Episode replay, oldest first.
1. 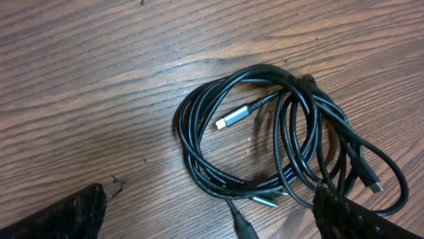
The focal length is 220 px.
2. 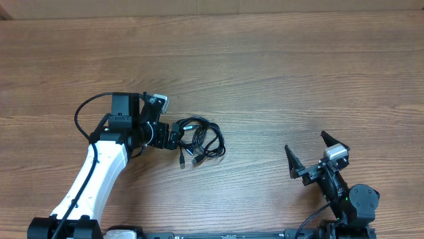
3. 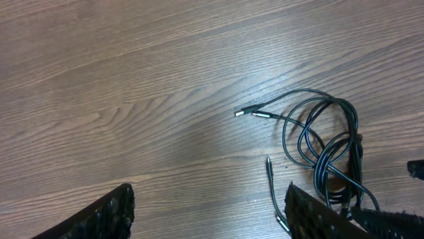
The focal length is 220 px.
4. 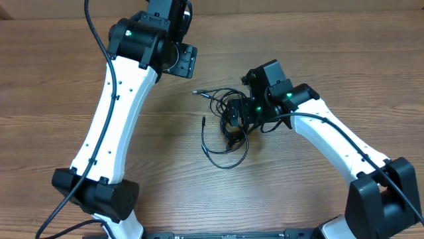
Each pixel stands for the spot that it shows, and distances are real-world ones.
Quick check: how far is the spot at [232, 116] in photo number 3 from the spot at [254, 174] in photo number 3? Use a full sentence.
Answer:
The estimated distance from the spot at [254, 174] in photo number 3 to the spot at [232, 116] in photo number 3 is 4.1 in.
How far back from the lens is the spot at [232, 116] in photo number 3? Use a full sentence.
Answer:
The spot at [232, 116] in photo number 3 is at a depth of 14.2 in.
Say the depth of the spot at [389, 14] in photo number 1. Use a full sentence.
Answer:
The spot at [389, 14] in photo number 1 appears at a camera distance of 9.8 in.
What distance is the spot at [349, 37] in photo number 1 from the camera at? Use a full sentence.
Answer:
The distance between the camera and the spot at [349, 37] in photo number 1 comes out to 9.1 in.
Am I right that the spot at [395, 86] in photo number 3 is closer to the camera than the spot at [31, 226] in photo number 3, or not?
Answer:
Yes.
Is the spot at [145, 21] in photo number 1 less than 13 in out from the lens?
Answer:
Yes.
